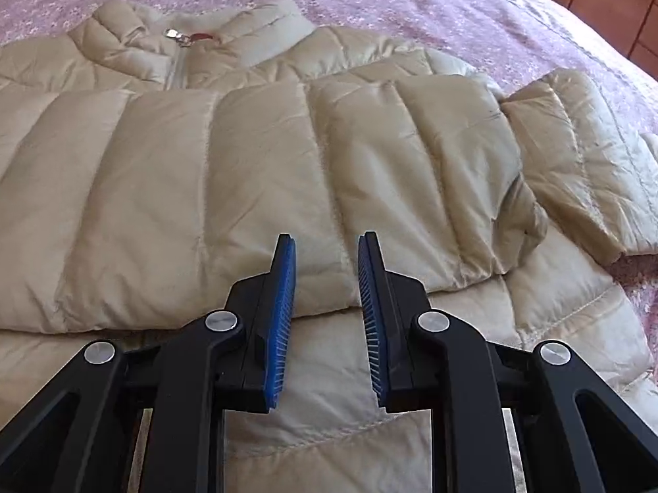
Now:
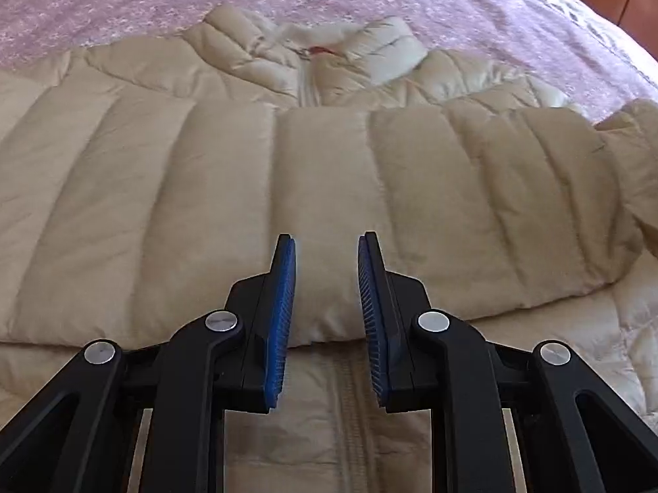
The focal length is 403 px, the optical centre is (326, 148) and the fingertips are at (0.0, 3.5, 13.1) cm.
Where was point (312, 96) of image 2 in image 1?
[180, 81]
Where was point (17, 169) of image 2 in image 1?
out of view
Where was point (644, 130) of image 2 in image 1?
[564, 100]
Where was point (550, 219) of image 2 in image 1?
[415, 201]
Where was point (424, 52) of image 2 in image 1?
[308, 31]
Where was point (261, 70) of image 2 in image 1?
[131, 59]
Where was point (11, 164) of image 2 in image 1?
out of view
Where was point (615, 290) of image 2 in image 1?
[509, 282]
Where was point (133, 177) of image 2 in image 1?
out of view
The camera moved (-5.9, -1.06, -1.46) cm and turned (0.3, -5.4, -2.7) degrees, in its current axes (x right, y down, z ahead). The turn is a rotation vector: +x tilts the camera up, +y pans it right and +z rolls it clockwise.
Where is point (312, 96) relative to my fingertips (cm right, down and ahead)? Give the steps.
In image 1: (180, 81)
Lens distortion: too large to triangulate
Depth: about 26.0 cm
Right of the camera = (x - centre x) * depth / focal length = (312 - 326) * 26.0 / 403 = -0.9 cm
Down from the camera = (y - centre y) * depth / focal length = (96 - 148) * 26.0 / 403 = -3.4 cm
Offset = (right, down, depth) - fingertips = (-0.9, -3.4, 26.0) - (0.0, 3.5, 13.1) = (-0.9, -6.9, 12.9) cm
Is that point where the fingertips would close? no
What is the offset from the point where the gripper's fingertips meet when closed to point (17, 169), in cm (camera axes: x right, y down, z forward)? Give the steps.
In image 1: out of view, so can't triangulate
Depth: about 16.3 cm
Right of the camera: about -16.0 cm
Down from the camera: about 1.1 cm
Offset = (right, down, depth) - fingertips = (-16.0, 1.1, 16.3) - (0.0, 3.5, 13.1) = (-16.0, -2.4, 3.2) cm
Is that point where the fingertips would close? no
